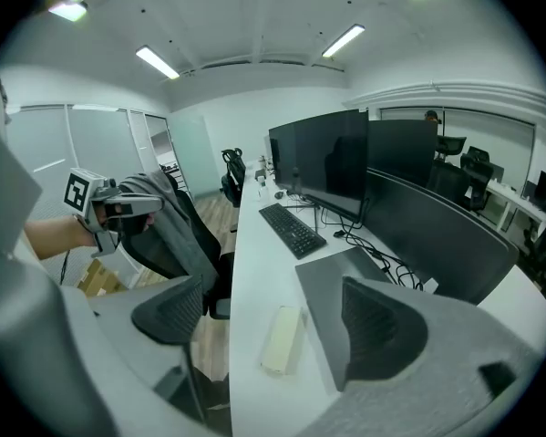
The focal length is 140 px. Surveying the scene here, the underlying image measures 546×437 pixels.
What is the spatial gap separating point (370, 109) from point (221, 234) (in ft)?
15.439

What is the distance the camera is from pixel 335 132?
381 mm

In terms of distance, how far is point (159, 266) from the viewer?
0.444 metres

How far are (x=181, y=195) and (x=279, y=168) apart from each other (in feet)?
2.048

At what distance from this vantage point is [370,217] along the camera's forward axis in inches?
19.87

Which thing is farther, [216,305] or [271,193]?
[271,193]

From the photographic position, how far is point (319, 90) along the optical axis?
2.828 m

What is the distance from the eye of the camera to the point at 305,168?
595 mm

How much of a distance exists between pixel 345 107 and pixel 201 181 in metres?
4.747

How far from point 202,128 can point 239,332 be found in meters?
4.063

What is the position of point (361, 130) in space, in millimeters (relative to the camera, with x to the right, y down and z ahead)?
(251, -242, 306)

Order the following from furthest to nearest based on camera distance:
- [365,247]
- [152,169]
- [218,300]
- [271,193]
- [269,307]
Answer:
[152,169] > [271,193] > [218,300] > [365,247] > [269,307]

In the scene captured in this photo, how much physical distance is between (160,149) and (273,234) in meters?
3.700

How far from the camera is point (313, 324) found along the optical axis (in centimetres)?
29.8

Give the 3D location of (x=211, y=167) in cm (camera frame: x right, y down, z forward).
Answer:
(-169.9, -139.2, 340.1)

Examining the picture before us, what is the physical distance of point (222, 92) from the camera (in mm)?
2563

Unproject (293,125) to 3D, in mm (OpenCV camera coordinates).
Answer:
(94, -420, 543)

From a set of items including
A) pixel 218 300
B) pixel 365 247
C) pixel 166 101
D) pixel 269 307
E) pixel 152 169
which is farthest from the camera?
pixel 166 101

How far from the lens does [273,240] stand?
2.009ft

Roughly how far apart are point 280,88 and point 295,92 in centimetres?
42.9

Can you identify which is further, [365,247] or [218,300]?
[218,300]

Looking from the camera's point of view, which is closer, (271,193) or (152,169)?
(271,193)

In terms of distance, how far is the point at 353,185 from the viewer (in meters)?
0.412
